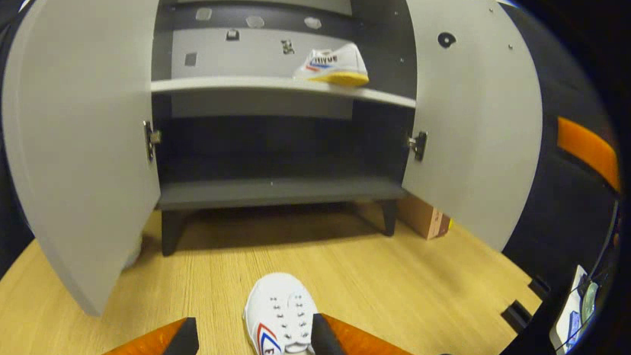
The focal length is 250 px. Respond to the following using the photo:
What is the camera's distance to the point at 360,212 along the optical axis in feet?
2.096

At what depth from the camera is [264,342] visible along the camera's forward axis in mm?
191

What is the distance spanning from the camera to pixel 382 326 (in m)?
0.283

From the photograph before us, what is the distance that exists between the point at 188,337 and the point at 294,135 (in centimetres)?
59.9

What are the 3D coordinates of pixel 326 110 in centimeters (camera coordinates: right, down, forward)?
(3.9, -21.4, 66.6)

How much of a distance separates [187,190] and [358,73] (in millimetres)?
347

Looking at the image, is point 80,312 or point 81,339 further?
point 80,312

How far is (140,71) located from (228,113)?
1.060ft

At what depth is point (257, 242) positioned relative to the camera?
1.434 feet

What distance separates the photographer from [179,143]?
1.748 feet

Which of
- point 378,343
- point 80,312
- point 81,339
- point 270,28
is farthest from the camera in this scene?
point 270,28

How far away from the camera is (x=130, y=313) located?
0.205 meters

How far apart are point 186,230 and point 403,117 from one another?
53.3 cm

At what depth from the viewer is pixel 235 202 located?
35.6cm

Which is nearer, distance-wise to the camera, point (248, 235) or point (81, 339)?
point (81, 339)

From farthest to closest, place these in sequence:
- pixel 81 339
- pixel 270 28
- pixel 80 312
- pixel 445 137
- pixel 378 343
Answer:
pixel 270 28 → pixel 445 137 → pixel 80 312 → pixel 81 339 → pixel 378 343

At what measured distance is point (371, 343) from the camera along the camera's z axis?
9.8cm

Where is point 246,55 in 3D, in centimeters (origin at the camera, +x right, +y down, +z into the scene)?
(-14.4, -34.7, 51.8)

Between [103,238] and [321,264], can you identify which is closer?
[103,238]

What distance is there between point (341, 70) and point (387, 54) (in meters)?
0.276

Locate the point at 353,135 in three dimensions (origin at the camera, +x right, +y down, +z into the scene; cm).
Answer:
(11.5, -14.2, 71.3)

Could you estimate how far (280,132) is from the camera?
0.631 metres

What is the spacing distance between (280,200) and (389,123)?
1.122 feet
